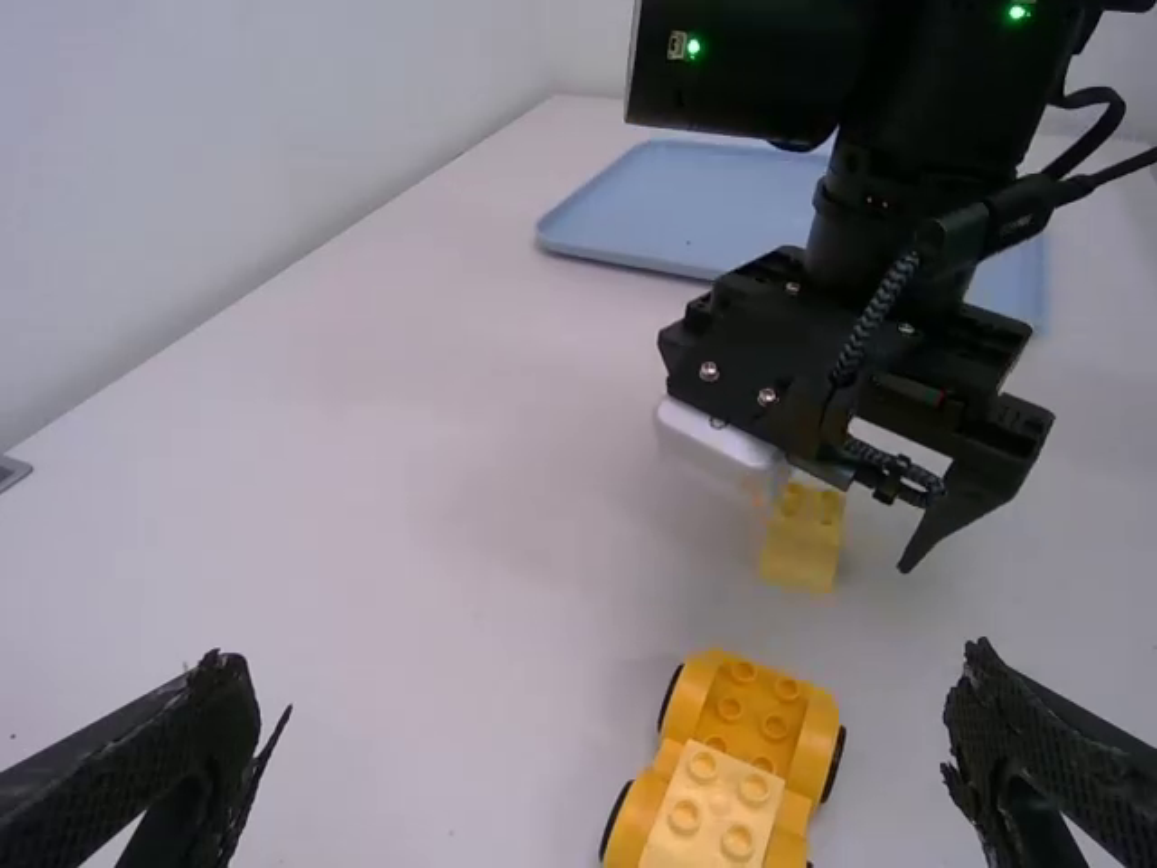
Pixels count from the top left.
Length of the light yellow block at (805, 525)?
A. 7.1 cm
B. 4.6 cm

B

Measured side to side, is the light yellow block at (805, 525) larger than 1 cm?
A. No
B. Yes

B

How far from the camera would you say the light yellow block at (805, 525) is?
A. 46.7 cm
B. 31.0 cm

B

